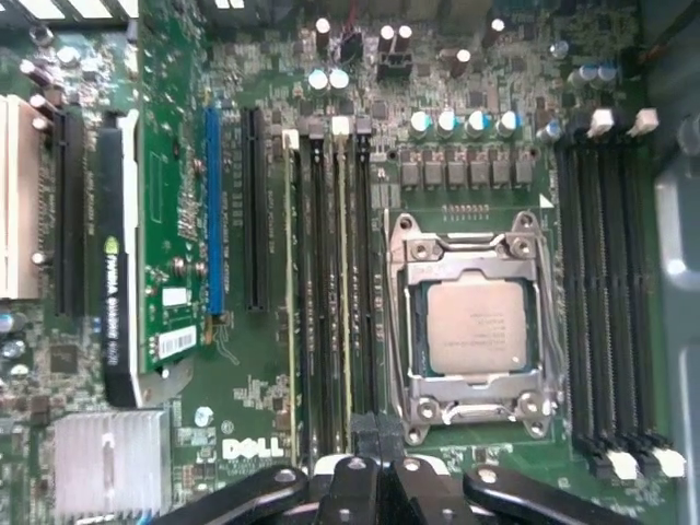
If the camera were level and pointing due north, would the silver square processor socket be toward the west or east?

east

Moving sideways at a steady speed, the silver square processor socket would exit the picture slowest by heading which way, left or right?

left

